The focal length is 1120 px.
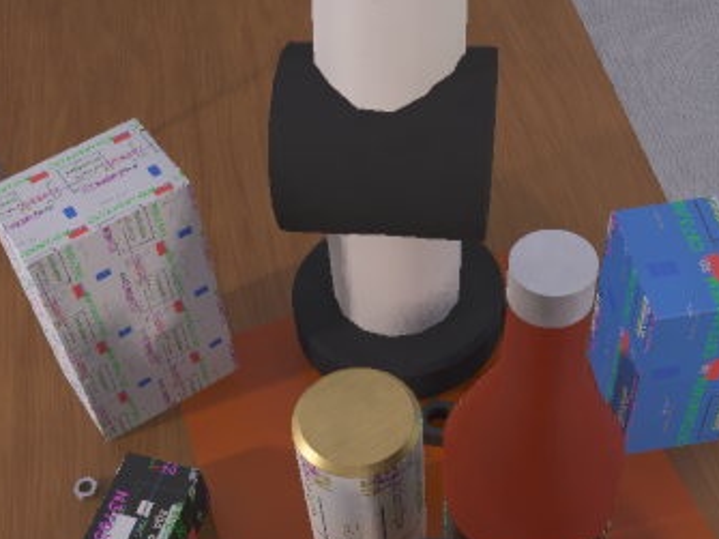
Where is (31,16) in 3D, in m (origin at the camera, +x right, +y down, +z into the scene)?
(-0.290, -0.222, 1.003)

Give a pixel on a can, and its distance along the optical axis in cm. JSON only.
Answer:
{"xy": [361, 469], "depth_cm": 54.0}

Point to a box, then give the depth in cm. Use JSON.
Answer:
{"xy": [675, 321], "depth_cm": 57.7}

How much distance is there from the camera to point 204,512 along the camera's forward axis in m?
0.660

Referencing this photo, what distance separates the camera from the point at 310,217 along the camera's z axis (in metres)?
0.612

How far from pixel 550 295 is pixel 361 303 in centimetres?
31.9

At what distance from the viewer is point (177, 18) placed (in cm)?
98.7

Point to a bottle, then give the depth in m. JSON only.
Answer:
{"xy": [537, 460], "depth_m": 0.430}

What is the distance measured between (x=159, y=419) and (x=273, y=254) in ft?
0.503

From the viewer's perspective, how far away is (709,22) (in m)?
2.191

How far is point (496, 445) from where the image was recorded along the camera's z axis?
43.5cm

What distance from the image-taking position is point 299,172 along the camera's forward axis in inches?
23.26

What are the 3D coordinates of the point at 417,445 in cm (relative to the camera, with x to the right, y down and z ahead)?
(2.9, 8.8, 55.4)

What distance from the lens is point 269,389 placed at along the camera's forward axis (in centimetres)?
72.2

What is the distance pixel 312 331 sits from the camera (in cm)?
70.6
